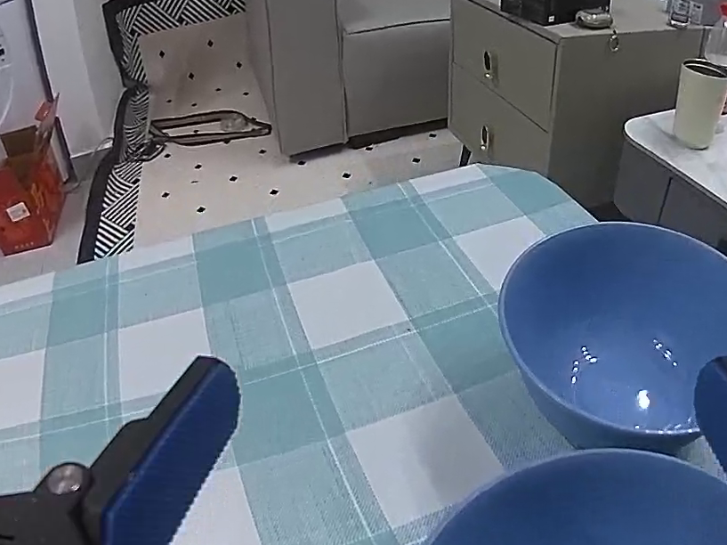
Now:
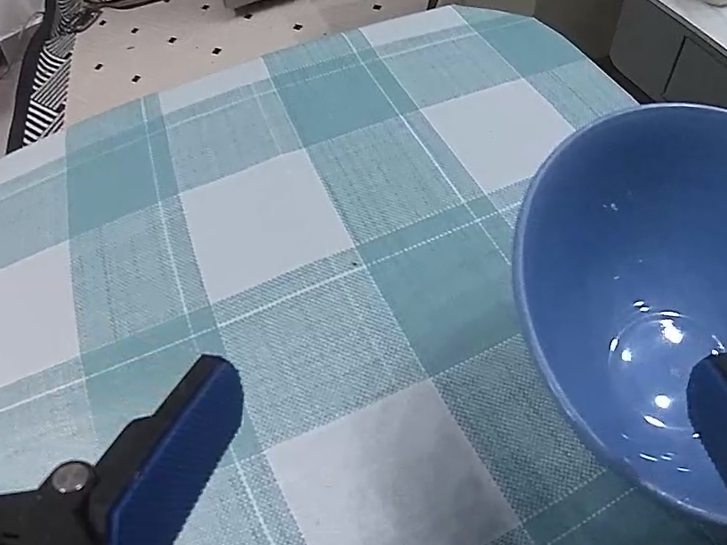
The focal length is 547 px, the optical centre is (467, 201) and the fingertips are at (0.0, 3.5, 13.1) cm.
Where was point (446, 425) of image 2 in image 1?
[464, 419]
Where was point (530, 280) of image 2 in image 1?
[513, 328]
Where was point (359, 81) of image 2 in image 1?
[408, 217]
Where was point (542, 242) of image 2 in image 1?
[519, 297]
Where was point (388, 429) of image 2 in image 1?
[426, 422]
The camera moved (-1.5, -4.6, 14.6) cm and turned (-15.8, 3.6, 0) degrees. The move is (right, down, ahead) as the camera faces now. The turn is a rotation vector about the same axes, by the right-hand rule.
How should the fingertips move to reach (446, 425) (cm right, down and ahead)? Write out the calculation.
In image 1: (464, 419)
Lens distortion: small
Corrected for the turn = (464, 419) rotated by (15.8, -3.6, 0) degrees = (431, 258)
Shift in y = 258 − 425 = -167 px
Pixels from centre = 258 − 201 = 57 px
Depth = (focal length × move down − pixels from centre × move ahead) / shift = (547 × (-4.6) − 57 × 14.6) / (-167) = (-2516.2 − 832.2) / (-167) = -3348.4 / (-167) = 20.1 cm
Right of the camera ≈ -0.8 cm
Down from the camera ≈ 8.7 cm
Offset = (right, down, depth) − fingertips = (-0.8, 8.7, 20.1) − (0.0, 3.5, 13.1) = (-0.8, 5.2, 7.0) cm
Between the fingers? no
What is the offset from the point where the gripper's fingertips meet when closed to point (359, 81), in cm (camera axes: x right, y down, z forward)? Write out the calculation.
In image 1: (408, 217)
Lens distortion: too large to triangulate
Estimated depth ≈ 34.3 cm
Right of the camera ≈ -7.0 cm
Down from the camera ≈ -7.7 cm
Offset = (right, down, depth) − fingertips = (-7.0, -7.7, 34.3) − (0.0, 3.5, 13.1) = (-7.0, -11.2, 21.2) cm
Between the fingers? no
